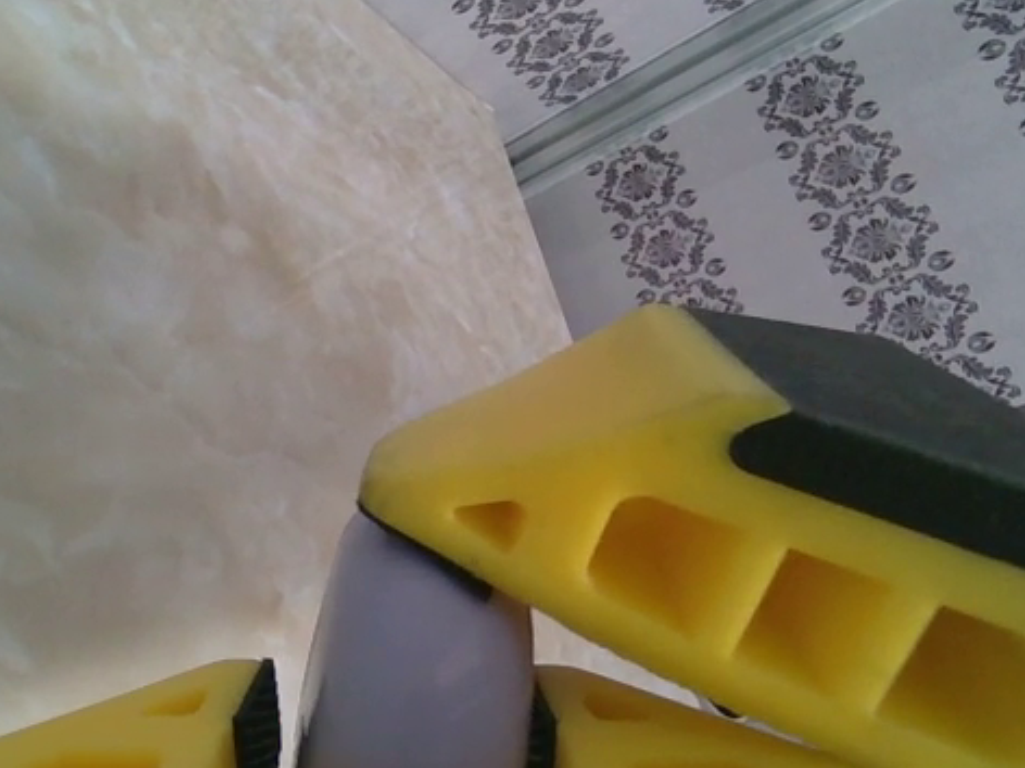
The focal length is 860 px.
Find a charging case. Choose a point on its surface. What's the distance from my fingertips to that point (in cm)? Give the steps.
Where the fingertips would meet: at (396, 704), depth ≈ 9.4 cm
Charging case: at (400, 714), depth ≈ 7.2 cm
Forward = object depth - fingertip depth = 7.2 - 9.4 = -2.2 cm
Right of the fingertips ≈ 0.0 cm
Down from the fingertips ≈ -0.7 cm
Distance = √(forward² + right² + down²) = √((-2.2)² + 0.0² + (-0.7)²) = 2.3 cm
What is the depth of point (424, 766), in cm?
7.1
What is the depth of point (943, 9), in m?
0.578
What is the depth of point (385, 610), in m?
0.077
